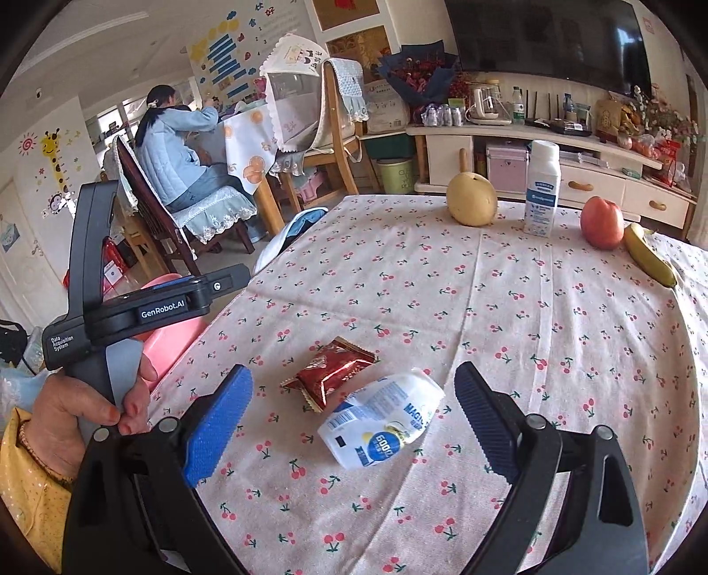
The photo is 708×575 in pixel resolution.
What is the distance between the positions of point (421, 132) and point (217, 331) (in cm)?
132.5

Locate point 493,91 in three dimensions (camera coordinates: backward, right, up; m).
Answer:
(-0.994, 0.715, 1.055)

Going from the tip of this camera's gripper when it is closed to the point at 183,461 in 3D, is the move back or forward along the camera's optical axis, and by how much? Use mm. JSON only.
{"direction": "back", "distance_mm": 73}

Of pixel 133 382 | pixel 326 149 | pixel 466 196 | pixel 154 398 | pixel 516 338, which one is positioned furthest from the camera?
pixel 326 149

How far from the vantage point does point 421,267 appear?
329 millimetres

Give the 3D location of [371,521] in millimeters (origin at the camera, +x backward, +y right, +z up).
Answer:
(-136, 10, -154)

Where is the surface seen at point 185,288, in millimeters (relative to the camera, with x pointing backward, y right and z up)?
(-131, -95, 3)

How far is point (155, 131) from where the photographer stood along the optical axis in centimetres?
85.5

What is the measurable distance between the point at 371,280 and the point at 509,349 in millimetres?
182

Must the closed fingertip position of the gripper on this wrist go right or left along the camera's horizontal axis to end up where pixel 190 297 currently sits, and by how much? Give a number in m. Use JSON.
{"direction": "left", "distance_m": 0.095}

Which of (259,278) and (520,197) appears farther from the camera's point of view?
(520,197)

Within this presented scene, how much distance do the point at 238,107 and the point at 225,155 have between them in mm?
274

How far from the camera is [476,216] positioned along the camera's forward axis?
35.3 cm

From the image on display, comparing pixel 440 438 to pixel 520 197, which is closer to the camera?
pixel 440 438

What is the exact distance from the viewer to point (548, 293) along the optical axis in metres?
0.246

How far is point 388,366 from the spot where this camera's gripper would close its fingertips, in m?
0.112

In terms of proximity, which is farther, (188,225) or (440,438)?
(188,225)

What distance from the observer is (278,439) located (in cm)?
19.8

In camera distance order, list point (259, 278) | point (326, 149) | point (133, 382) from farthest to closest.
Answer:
point (326, 149), point (259, 278), point (133, 382)

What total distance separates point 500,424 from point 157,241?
1.678 metres

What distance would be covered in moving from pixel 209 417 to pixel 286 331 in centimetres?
22.2

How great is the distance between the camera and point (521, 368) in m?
0.197

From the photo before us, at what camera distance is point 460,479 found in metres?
0.145

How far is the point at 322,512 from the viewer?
0.145 meters

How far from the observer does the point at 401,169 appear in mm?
1433

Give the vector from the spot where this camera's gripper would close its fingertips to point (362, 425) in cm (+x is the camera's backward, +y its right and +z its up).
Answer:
(-3.9, 0.3, -5.2)

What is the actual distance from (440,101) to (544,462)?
61.50 inches
